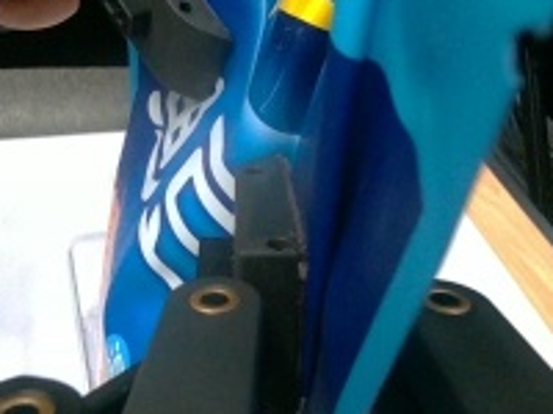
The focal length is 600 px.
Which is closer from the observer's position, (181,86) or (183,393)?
(183,393)

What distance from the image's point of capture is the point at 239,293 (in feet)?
0.245

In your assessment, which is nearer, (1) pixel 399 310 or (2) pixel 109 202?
(1) pixel 399 310

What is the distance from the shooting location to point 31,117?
1.448m

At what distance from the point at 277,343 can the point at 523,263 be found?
1.622 ft

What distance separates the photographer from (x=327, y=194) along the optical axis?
75mm

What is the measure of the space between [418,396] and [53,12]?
0.662ft

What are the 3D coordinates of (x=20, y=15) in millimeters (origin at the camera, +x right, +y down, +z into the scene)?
(-95, -72, 214)

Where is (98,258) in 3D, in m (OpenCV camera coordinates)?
(-0.131, 0.037, 0.433)

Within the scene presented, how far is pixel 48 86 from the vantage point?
1.538 meters

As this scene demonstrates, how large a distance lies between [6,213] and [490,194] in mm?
430

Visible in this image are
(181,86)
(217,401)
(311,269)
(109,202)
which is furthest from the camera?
(109,202)

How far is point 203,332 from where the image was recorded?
0.223 feet

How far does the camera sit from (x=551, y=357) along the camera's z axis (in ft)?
1.452

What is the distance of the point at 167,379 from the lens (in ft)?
0.201

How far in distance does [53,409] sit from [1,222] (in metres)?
0.425

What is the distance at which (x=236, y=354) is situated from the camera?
0.213 ft
